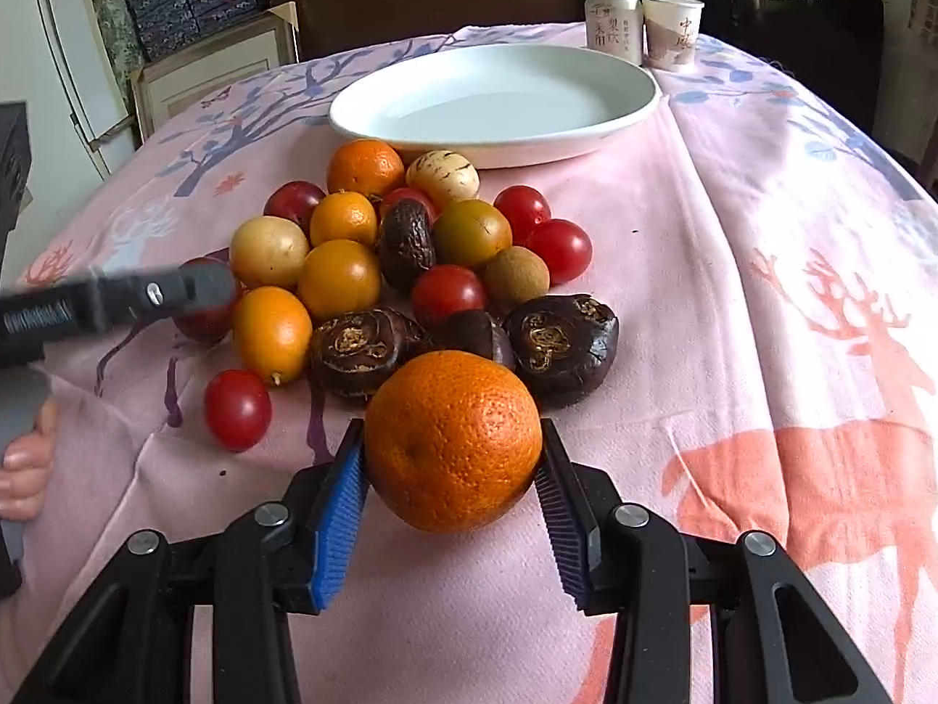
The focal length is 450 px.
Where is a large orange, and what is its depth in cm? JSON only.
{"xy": [453, 440], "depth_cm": 9.6}
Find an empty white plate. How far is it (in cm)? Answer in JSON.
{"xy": [495, 103], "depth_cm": 35.0}
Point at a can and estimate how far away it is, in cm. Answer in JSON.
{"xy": [612, 23], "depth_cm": 37.3}
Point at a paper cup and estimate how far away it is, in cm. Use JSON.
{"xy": [670, 28], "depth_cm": 35.8}
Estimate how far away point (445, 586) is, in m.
0.114
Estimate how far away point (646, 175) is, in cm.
25.4
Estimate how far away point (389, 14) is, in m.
1.029
